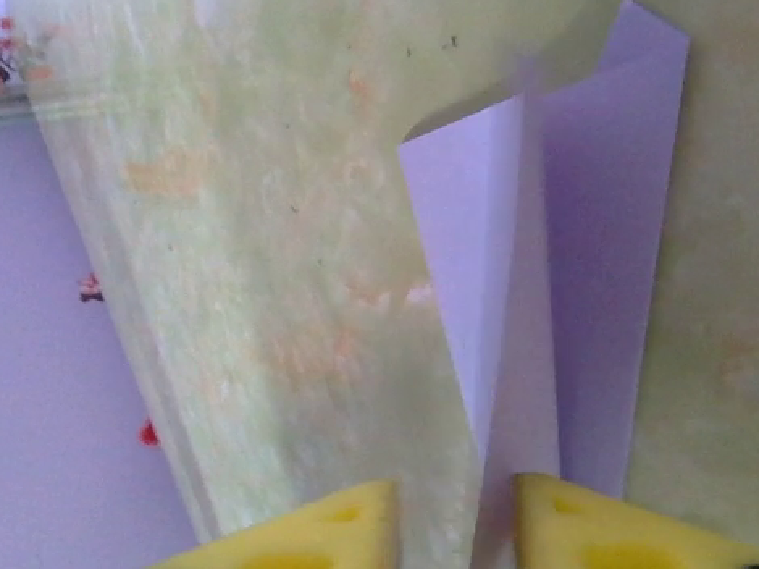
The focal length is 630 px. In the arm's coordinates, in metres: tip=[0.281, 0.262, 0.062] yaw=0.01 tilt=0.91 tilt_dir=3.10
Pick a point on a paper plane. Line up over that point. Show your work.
Paper plane: at (569, 275)
Spot straight below the gripper: (659, 382)
Gap right in the image ≈ -0.017 m
Gap up in the image ≈ 0.020 m
Image right, in the arm's axes = (cos(yaw), sin(yaw)) = (cos(0.01), sin(0.01)) = (1.000, 0.010)
Image up, in the arm's axes = (-sin(yaw), cos(yaw)) = (-0.010, 1.000)
Move = gap right × image right + gap up × image up = -0.017 × (1.000, 0.010) + 0.020 × (-0.010, 1.000) = (-0.017, 0.020) m
New position = tip + move = (0.281, 0.262) + (-0.017, 0.020) = (0.264, 0.282) m
Length of the move = √((-0.017)² + 0.020²) = 0.026 m
Lined up before the move (within 0.02 m)? 0.026 ≥ 0.02, so no
